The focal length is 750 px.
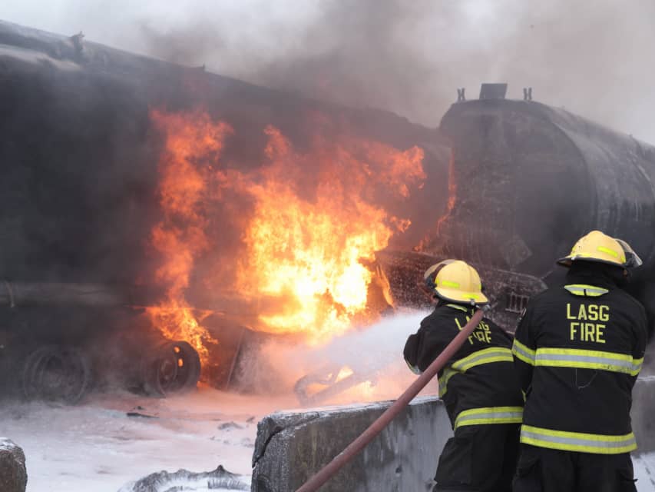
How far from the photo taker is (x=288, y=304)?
1095 centimetres

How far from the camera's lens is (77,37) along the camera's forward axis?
8.56 m

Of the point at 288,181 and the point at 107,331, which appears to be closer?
the point at 107,331

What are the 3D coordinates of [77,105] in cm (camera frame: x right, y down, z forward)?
(-278, -156, 828)

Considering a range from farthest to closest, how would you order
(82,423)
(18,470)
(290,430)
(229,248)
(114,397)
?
(229,248) → (114,397) → (82,423) → (290,430) → (18,470)

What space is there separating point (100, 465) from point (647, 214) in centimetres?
637

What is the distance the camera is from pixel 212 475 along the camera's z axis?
5.05 metres

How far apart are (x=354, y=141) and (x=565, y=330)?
8197 millimetres

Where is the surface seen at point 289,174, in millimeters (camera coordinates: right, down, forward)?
(-554, -1046, 10987)

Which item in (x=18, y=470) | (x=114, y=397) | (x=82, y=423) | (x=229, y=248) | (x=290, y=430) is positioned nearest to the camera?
(x=18, y=470)

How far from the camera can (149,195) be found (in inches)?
376

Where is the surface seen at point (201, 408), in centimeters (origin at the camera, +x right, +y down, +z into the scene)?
(-151, 195, 894)

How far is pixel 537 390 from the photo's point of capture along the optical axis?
341 centimetres

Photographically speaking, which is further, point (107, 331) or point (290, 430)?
point (107, 331)

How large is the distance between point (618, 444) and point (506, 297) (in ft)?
16.1

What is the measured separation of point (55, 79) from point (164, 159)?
1.91 meters

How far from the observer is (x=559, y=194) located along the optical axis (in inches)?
317

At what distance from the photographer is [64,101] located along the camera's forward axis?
26.7ft

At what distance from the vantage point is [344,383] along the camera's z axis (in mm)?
8815

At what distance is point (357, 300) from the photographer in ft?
34.5

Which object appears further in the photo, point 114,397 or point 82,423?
point 114,397

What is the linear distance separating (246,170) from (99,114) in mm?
2560

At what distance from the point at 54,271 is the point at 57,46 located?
254 cm
